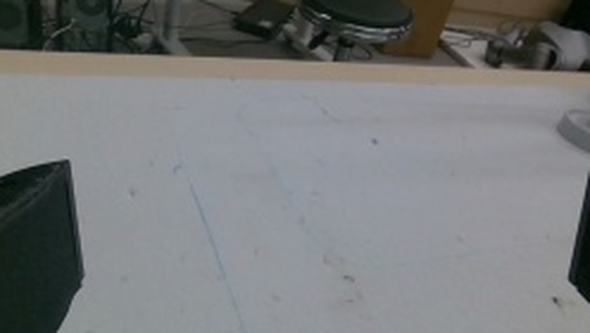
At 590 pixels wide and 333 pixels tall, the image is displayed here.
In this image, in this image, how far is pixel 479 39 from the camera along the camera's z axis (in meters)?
2.763

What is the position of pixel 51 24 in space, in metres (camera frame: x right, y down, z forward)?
(-0.734, -0.426, 1.500)

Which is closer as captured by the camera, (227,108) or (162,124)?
(162,124)

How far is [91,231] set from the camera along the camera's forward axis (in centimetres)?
24.0

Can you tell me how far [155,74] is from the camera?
407mm

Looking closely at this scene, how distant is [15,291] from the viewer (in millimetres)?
69

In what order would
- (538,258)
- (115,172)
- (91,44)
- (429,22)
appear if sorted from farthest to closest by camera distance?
(429,22) > (91,44) > (538,258) > (115,172)

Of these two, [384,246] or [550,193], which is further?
[550,193]

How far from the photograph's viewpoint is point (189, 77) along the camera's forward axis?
406 millimetres

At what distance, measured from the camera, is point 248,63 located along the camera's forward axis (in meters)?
0.456

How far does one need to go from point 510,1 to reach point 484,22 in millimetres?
189

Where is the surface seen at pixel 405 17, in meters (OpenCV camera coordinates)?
(0.290, -0.393, 1.360)

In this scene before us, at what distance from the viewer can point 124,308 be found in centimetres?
21.1

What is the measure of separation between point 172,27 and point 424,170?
5.155ft

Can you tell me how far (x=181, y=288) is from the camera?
225 mm

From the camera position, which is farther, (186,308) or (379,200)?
(379,200)

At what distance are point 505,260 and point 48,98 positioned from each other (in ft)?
0.962

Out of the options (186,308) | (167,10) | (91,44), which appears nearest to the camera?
(186,308)

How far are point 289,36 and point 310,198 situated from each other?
1954mm

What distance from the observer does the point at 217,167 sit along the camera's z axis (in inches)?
11.95

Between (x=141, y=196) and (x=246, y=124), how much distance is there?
107 mm

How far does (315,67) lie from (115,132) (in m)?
0.222

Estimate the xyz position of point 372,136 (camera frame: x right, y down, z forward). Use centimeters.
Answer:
(5.6, -2.2, 37.8)
